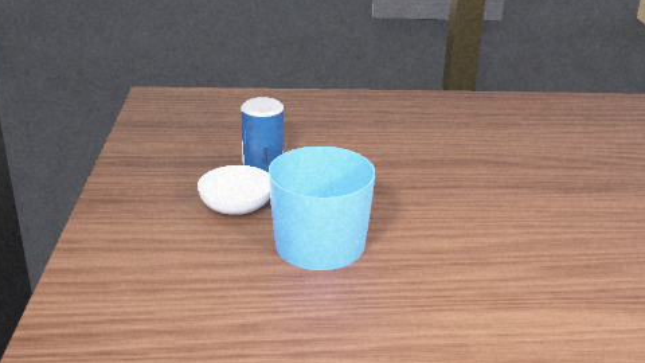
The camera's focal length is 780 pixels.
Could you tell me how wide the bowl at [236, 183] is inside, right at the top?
about 11.0 centimeters

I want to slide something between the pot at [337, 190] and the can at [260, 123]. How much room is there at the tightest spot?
about 11.7 centimeters

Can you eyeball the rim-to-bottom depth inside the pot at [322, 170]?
about 11.6 centimeters

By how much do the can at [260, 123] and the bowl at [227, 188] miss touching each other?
about 1.8 centimeters

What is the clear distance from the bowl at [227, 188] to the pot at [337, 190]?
about 3.9 centimeters

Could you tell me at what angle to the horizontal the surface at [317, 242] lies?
about 85°

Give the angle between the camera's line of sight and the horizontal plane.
about 30°

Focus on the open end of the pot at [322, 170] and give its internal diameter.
about 13.9 centimeters

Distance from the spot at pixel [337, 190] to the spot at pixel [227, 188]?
about 18.9 centimeters

